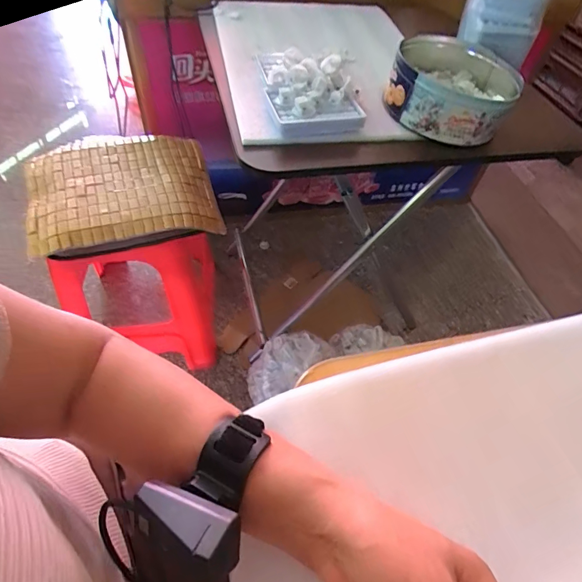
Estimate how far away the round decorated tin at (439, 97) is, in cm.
62.3
